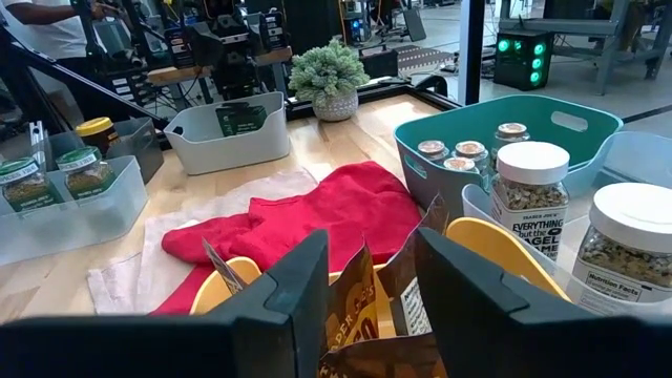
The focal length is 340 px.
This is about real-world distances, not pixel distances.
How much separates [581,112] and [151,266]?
0.51 meters

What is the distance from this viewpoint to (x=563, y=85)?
129.92 inches

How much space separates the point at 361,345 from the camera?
0.13 meters

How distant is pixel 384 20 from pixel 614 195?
5468 mm

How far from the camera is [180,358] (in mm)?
36

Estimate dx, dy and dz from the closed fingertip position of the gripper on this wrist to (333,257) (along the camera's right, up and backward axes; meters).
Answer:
(-0.013, -0.044, -0.206)

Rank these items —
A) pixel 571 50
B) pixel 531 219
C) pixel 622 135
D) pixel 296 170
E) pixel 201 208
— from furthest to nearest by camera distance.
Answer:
pixel 571 50
pixel 296 170
pixel 201 208
pixel 622 135
pixel 531 219

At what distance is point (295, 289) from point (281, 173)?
44.8cm

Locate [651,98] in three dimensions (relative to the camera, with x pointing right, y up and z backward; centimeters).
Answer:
(254.7, 73.7, -272.6)

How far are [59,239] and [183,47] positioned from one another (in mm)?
313

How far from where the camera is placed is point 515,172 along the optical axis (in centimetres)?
23.7

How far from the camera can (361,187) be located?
0.39 m

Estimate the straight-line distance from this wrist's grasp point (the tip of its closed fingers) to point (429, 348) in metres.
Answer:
0.05

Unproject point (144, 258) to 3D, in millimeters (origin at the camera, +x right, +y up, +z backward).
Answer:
(-211, -77, -375)

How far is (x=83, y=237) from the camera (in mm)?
422

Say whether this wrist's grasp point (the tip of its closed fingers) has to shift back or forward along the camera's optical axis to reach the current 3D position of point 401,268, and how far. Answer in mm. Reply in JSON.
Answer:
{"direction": "forward", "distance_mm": 44}

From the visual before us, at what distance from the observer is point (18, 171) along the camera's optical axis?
16.20 inches

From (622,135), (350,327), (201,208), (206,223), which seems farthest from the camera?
(201,208)

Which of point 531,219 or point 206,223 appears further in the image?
point 206,223

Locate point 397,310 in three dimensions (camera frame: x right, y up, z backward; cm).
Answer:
(2.8, -5.4, -15.3)

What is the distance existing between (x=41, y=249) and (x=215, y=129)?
1.110 ft

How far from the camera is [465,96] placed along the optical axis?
10.958 ft

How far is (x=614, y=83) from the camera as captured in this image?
123.34 inches

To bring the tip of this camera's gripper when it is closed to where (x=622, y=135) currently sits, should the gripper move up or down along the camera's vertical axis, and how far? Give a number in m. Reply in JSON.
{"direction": "up", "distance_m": 0.069}

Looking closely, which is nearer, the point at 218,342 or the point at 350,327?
the point at 218,342

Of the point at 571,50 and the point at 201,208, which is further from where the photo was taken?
the point at 571,50

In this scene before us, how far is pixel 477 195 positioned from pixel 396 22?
5426 mm
